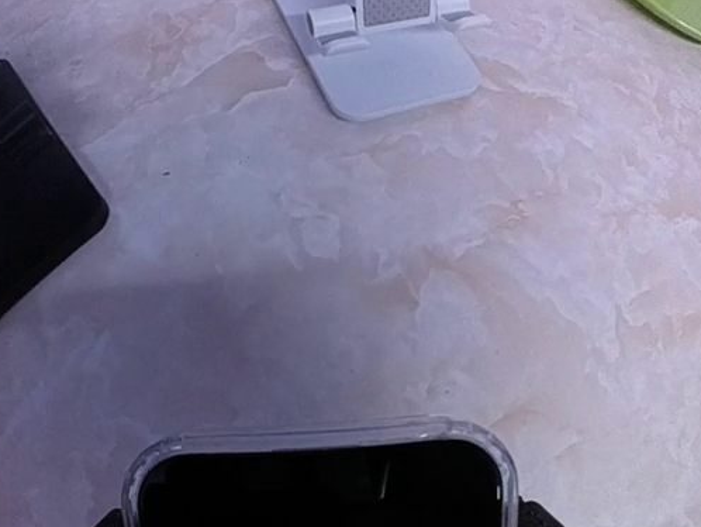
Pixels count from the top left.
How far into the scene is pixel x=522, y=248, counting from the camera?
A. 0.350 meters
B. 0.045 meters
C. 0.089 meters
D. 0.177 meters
D
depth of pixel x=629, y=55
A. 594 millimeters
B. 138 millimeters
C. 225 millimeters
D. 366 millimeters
C
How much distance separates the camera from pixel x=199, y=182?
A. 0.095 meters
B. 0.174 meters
B
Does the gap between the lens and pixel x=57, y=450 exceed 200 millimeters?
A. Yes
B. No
B
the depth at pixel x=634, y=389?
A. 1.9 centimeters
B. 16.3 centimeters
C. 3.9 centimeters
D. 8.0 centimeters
B
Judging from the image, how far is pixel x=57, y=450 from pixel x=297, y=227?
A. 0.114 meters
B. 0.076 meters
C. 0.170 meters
A
